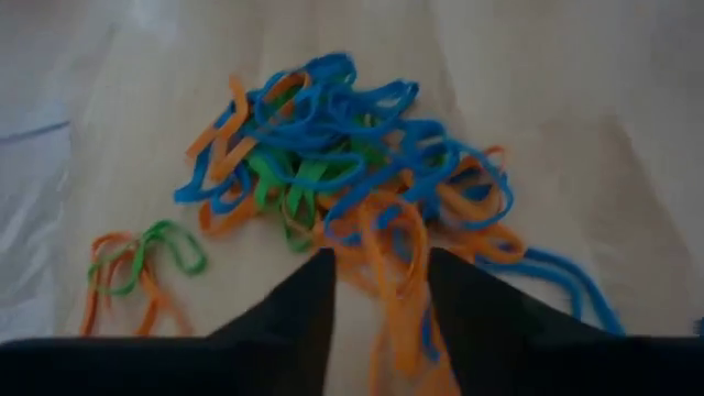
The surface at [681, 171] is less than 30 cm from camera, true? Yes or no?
Yes.
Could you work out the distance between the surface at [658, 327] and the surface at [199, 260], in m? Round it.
0.21 m.
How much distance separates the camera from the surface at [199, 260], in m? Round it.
0.19 m.
